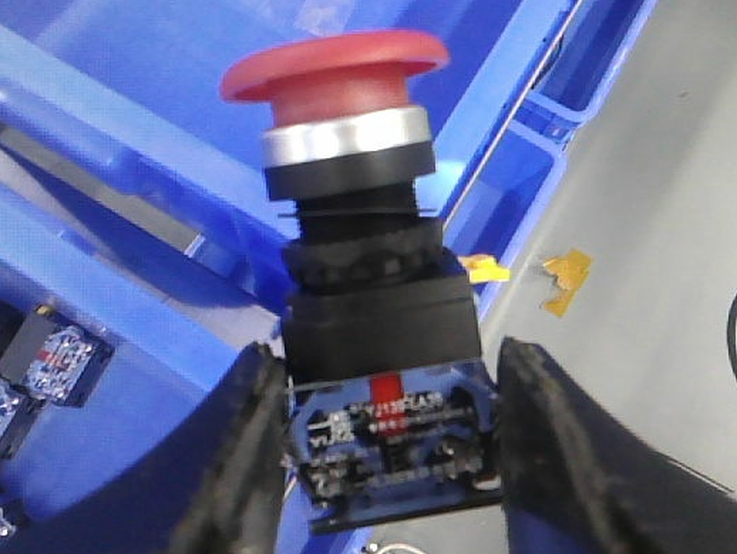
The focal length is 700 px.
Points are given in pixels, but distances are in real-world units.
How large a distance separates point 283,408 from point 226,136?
1.081 ft

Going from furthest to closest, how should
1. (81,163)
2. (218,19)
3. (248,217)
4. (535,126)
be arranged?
(535,126) → (218,19) → (81,163) → (248,217)

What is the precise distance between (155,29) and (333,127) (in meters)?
0.372

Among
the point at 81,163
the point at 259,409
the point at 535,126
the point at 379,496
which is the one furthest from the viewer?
the point at 535,126

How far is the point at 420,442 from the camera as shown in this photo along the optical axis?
0.124m

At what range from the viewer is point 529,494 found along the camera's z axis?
0.106 m

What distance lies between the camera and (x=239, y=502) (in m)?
0.092

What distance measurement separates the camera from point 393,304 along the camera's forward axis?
0.118 metres

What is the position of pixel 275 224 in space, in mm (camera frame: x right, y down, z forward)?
(-32, -18, 239)

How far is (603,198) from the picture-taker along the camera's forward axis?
4.167 ft

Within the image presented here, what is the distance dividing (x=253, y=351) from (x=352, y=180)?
3.4 centimetres

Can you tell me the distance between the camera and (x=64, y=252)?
0.233 meters

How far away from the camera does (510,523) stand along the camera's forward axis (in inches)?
4.75

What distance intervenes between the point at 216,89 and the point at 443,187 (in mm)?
236

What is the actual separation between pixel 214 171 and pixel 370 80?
139mm

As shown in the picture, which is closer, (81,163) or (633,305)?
(81,163)

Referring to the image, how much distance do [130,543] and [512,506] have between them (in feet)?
0.226

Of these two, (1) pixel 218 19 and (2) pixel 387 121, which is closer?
(2) pixel 387 121

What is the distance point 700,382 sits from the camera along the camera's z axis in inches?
45.56

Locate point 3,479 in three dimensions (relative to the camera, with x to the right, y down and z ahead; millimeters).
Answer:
(-179, 99, 358)

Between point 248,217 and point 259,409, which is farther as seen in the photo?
point 248,217

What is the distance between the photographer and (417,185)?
247 millimetres

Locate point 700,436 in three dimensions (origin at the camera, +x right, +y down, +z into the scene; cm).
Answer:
(53.2, 25.4, 113.1)
